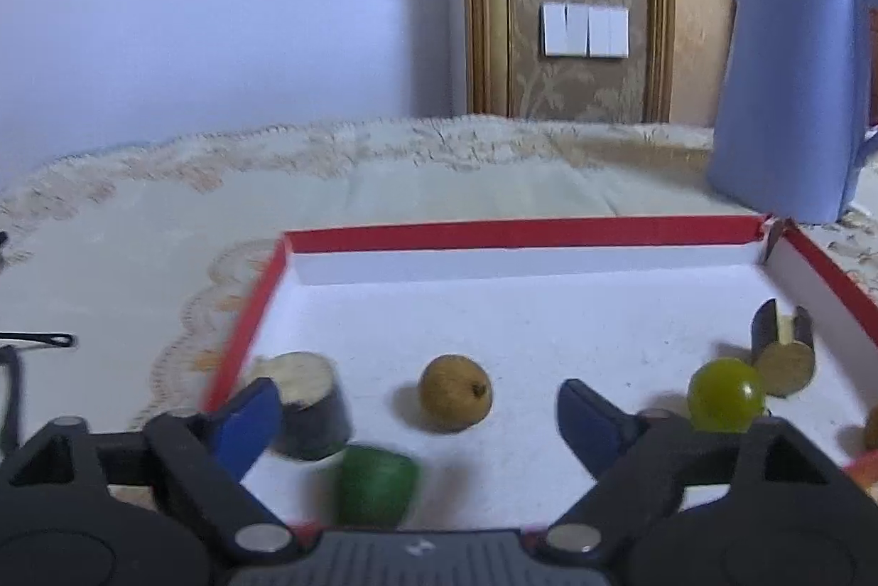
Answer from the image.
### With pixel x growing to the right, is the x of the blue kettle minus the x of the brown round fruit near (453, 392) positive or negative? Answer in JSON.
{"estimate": "positive"}

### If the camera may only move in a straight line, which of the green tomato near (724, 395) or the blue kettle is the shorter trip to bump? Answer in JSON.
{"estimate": "the green tomato"}

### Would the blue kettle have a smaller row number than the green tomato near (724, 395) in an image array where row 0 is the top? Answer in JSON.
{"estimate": "yes"}

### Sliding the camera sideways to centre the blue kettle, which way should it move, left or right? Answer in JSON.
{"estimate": "right"}

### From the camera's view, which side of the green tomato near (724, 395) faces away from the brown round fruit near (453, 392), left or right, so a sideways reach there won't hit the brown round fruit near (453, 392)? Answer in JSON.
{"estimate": "right"}

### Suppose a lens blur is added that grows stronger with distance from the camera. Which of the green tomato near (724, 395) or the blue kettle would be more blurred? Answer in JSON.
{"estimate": "the blue kettle"}

